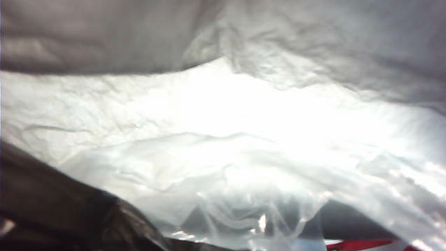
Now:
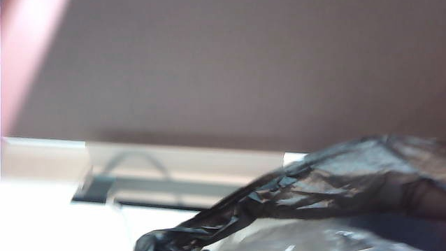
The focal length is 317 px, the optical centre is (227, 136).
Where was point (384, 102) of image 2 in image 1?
out of view
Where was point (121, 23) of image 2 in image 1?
out of view
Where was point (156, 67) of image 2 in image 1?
out of view
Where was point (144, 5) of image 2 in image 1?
out of view
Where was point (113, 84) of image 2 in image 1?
out of view
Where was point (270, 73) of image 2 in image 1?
out of view
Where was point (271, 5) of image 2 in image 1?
out of view
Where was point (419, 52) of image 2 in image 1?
out of view
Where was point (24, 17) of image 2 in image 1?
out of view
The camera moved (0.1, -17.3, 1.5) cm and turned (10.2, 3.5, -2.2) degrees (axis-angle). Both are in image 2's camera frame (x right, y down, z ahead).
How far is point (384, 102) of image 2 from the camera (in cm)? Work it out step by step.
In image 1: out of view, so can't triangulate
Depth: about 47.8 cm
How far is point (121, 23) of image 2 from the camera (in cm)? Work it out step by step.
In image 1: out of view, so can't triangulate
Depth: about 45.9 cm
